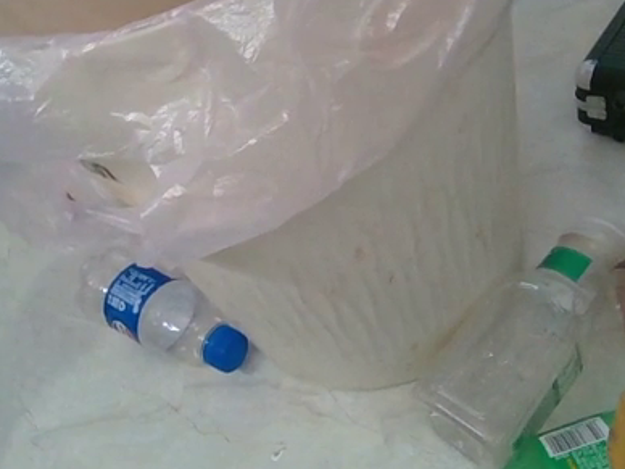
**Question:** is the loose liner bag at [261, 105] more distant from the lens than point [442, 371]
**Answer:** no

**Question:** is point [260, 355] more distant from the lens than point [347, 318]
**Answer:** yes

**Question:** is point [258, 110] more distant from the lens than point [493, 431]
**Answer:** no

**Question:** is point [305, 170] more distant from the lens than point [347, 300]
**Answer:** no

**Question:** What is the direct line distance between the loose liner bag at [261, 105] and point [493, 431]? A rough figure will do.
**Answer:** 22 centimetres

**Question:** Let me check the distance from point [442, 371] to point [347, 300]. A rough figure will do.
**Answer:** 7 centimetres

